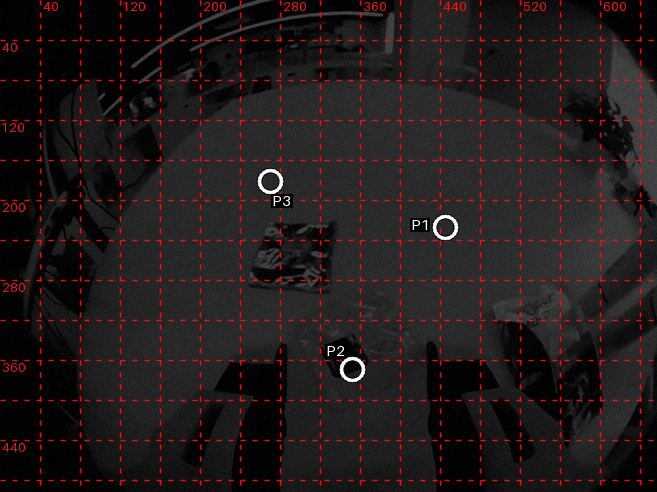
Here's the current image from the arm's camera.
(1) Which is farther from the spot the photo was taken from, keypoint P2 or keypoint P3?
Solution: Keypoint P3.
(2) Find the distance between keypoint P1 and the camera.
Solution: 18.1 cm.
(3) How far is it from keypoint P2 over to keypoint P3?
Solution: 20.8 cm.
